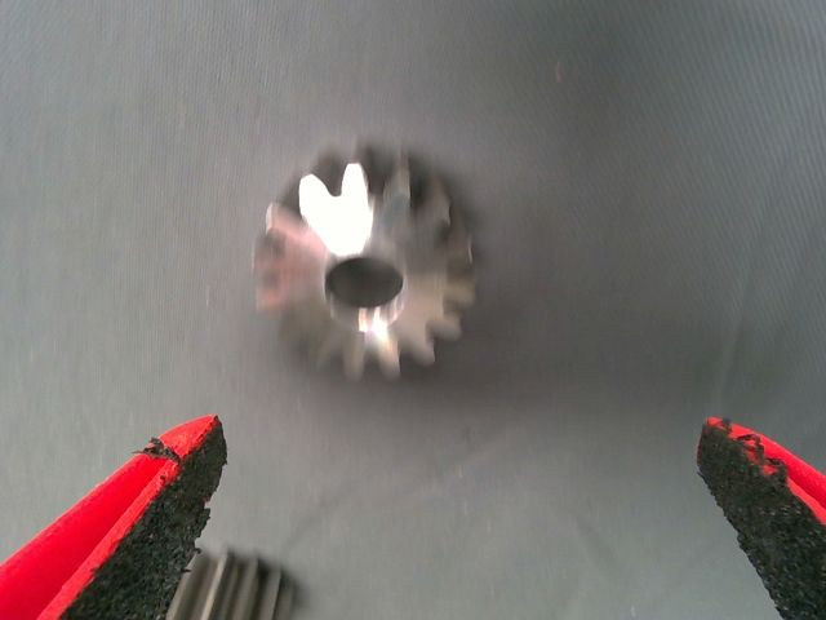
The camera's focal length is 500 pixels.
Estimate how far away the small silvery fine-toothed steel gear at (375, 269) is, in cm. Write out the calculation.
Actual span ≈ 5.1 cm
Opposite edges: (257, 281), (470, 260)
Apparent span = √((470 − 257)² + (281 − 260)²) = 214 px
Distance = focal length × actual span ÷ apparent span = 500 × 5.1 ÷ 214 = 11.9 cm
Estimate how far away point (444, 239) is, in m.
0.112
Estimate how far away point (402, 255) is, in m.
0.111
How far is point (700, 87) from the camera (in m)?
0.106
